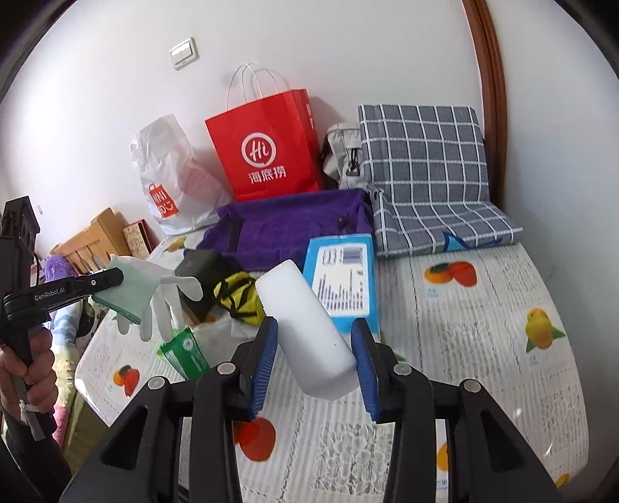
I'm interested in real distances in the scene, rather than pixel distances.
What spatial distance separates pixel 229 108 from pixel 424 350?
704 mm

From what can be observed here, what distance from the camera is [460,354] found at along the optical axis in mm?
219

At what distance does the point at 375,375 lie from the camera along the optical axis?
0.237 ft

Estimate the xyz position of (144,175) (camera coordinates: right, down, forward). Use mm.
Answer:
(-435, -224, 465)

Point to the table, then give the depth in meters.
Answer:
[484, 348], 0.214 meters

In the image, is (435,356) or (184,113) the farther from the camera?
(184,113)

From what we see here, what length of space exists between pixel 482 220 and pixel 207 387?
44.3 centimetres

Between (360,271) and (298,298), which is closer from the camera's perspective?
(298,298)

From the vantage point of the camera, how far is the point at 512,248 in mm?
312

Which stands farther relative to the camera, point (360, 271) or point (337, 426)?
point (360, 271)

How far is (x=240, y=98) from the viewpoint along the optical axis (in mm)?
512

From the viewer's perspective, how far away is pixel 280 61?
17.28 inches

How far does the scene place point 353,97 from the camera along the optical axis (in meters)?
0.490

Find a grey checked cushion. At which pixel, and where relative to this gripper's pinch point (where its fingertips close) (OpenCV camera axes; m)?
[426,170], offset (0.216, -0.217, 0.274)

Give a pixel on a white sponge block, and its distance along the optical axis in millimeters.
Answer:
[310, 333], 111 millimeters

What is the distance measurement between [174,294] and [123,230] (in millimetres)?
952

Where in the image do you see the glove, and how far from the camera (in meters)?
(143, 290), 0.193 meters

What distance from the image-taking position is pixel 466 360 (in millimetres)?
211

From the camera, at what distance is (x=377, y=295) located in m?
0.315

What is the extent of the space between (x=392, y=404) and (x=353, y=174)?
19.46 inches

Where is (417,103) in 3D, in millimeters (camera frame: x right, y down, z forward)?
(264, -409, 468)
